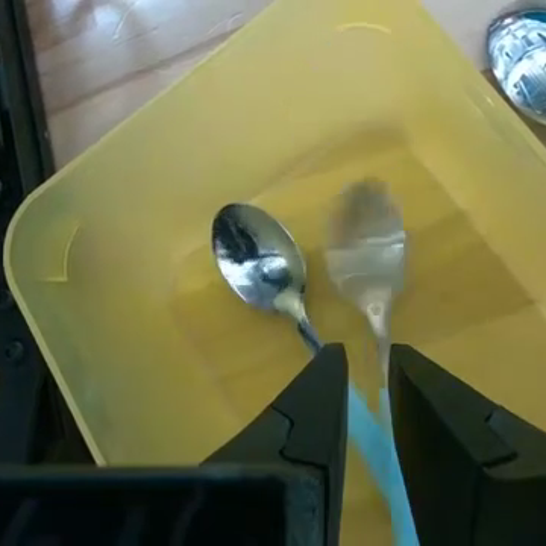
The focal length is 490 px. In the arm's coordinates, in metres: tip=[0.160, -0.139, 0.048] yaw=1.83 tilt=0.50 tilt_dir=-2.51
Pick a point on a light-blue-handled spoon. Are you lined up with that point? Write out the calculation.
Light-blue-handled spoon: at (367, 266)
Going straight down, the gripper lands at: (388, 351)
Offset right in the picture ≈ -0.007 m
Offset up in the picture ≈ 0.030 m
Picture right, in the arm's axes = (cos(yaw), sin(yaw)) = (cos(1.83), sin(1.83)) = (-0.256, 0.967)
Picture up, in the arm's axes = (-sin(yaw), cos(yaw)) = (-0.967, -0.256)
Move = offset right × picture right + offset up × picture up = -0.007 × (-0.256, 0.967) + 0.030 × (-0.967, -0.256) = (-0.027, -0.014) m
Target = tip + move = (0.160, -0.139) + (-0.027, -0.014) = (0.133, -0.153) m
Distance to move = √((-0.027)² + (-0.014)²) = 0.030 m
Lined up (within 0.02 m)? 0.030 ≥ 0.02, so no
